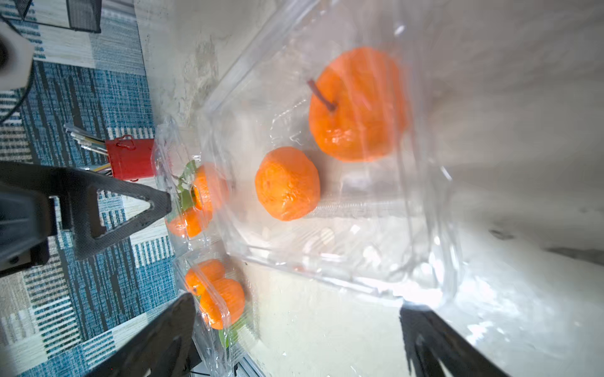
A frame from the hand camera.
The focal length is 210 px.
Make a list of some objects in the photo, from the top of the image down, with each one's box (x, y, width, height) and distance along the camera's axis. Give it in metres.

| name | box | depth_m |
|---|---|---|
| blue patchwork rug | [0, 0, 176, 376] | 0.553 |
| green leaf | [178, 189, 16, 23] | 0.282 |
| green leaf | [219, 327, 19, 21] | 0.280 |

